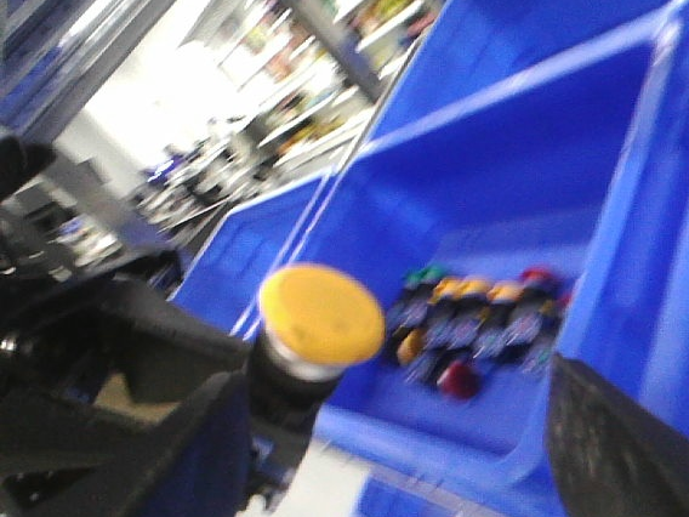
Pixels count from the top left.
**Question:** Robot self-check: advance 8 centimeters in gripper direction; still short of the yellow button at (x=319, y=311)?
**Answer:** no

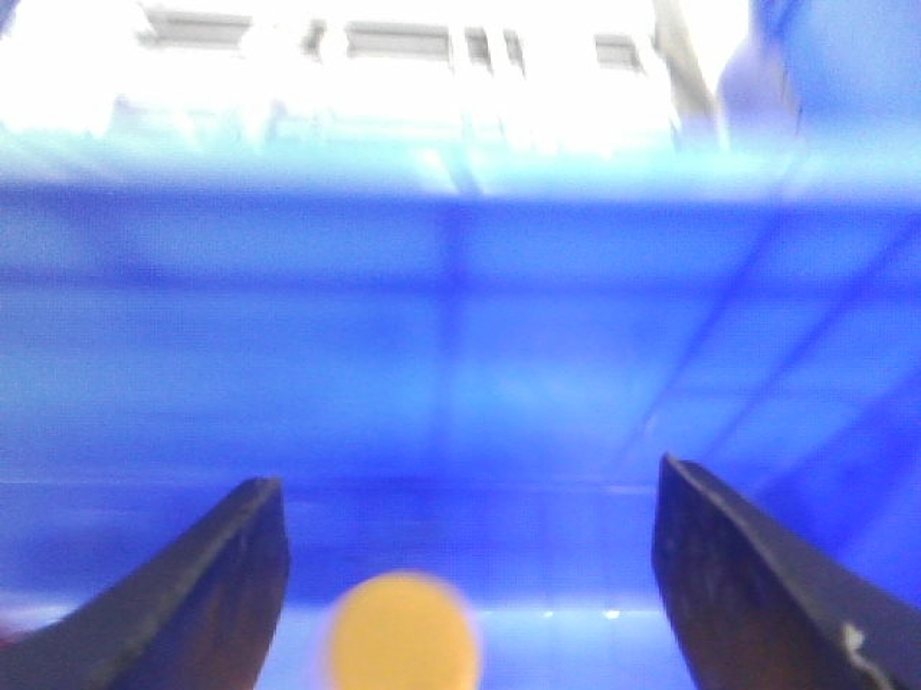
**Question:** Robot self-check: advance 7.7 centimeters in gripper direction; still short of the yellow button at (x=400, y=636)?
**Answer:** no

